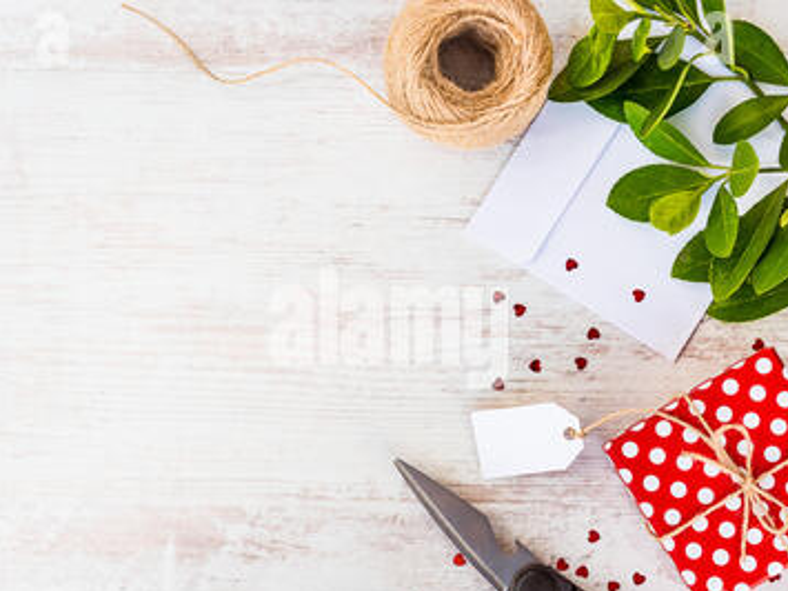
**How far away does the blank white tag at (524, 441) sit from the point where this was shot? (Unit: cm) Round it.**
Approximately 75 centimetres.

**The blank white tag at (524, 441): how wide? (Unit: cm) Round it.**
Maybe 3 centimetres.

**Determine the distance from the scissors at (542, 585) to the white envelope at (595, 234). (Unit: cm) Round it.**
My estimate is 18 centimetres.

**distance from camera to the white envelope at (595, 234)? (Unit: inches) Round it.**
30 inches or so.

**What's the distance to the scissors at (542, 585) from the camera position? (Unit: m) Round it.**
The camera is 0.73 metres from the scissors at (542, 585).

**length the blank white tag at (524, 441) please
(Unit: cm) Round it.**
Approximately 5 centimetres.

